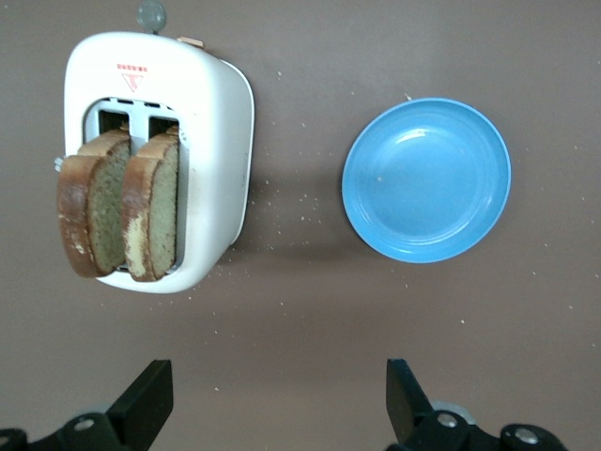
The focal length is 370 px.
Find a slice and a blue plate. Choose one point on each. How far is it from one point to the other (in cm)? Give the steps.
Slice: pixel (90, 178), depth: about 24.7 cm
Blue plate: pixel (426, 178), depth: about 44.9 cm
Offset across the image: about 29.9 cm
Depth offset = 44.9 - 24.7 = 20.2 cm
Straight-line distance = sqrt(offset across the image^2 + depth offset^2) = sqrt(29.9^2 + 20.2^2) = 36.1 cm
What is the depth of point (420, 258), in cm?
46.1
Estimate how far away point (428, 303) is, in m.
0.505
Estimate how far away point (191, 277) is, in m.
0.333
